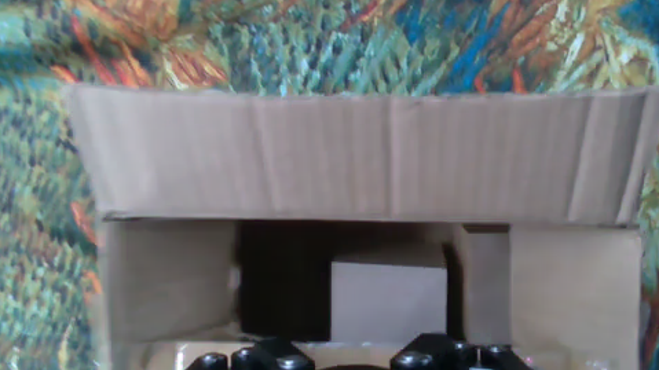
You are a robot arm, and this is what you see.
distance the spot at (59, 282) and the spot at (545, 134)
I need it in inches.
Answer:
Approx. 12.7 in
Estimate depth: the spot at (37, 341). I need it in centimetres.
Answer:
Approx. 39.6 cm
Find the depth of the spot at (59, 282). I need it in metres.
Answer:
Approx. 0.392 m
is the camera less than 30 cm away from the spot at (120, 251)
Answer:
Yes
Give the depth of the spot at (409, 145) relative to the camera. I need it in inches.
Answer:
Approx. 8.0 in
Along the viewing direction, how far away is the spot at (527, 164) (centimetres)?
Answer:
Approx. 20.4 cm
